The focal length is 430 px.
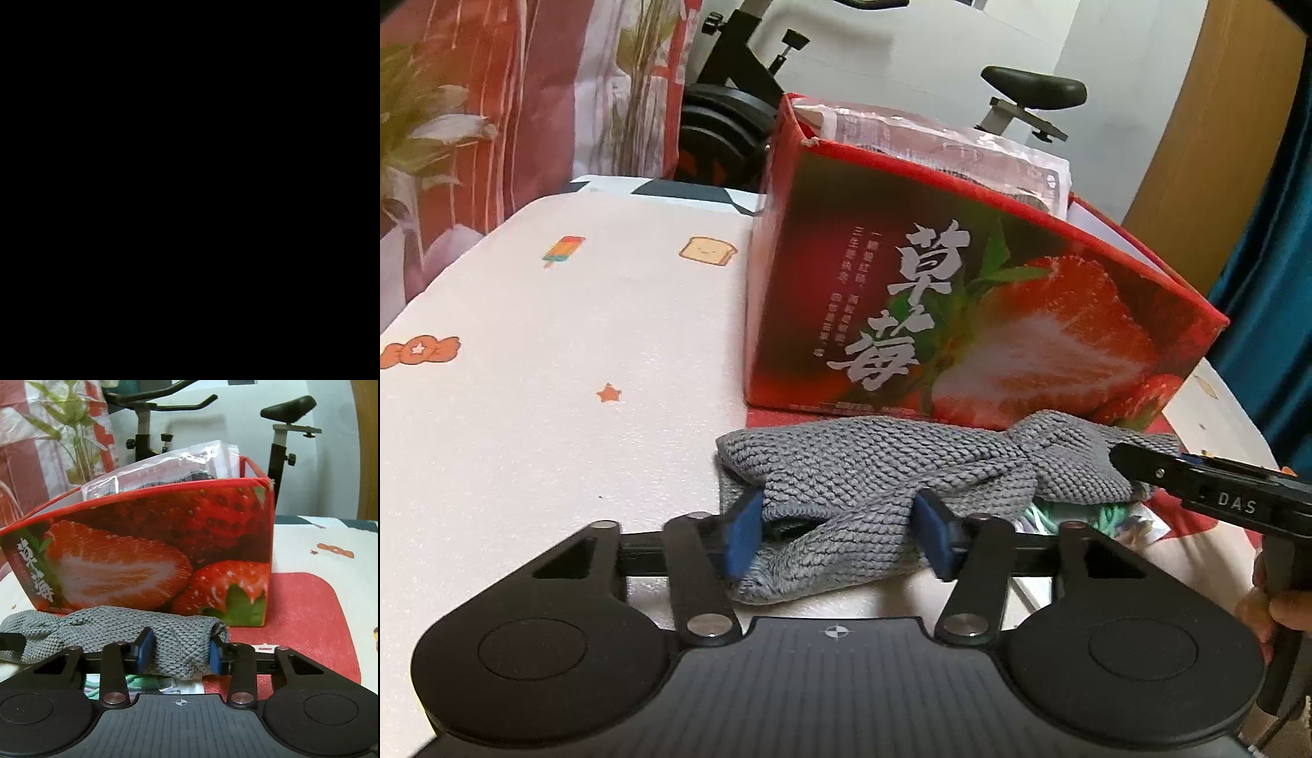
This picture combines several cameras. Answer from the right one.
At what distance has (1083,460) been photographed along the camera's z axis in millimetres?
193

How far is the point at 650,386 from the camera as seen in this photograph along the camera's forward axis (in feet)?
0.641

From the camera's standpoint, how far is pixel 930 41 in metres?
0.867

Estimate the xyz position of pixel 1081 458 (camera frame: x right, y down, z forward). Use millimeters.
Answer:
(120, 31, 194)

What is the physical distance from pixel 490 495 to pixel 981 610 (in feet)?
0.570

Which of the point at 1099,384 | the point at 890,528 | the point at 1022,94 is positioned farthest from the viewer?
the point at 1022,94

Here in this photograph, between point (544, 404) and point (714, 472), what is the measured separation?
8.9 centimetres

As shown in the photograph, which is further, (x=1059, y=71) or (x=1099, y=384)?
(x=1059, y=71)

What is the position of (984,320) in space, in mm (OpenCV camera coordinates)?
(63, -33, 182)

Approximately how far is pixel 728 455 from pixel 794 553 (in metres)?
0.043

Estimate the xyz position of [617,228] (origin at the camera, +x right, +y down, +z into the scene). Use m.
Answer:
(-0.180, -0.135, 0.301)

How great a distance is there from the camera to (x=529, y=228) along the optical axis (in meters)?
0.273

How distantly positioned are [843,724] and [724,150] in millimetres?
914

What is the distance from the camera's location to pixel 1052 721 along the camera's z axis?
39mm

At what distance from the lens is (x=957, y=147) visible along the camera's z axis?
0.306 m

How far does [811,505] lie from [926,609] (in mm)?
63

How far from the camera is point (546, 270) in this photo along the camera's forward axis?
0.784 ft

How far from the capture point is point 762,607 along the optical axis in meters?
0.134

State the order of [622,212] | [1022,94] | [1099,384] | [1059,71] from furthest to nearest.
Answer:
[1059,71] > [1022,94] > [622,212] > [1099,384]

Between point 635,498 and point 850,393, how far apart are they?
106mm

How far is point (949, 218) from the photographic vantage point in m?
0.148

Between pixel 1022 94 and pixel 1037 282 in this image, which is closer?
pixel 1037 282
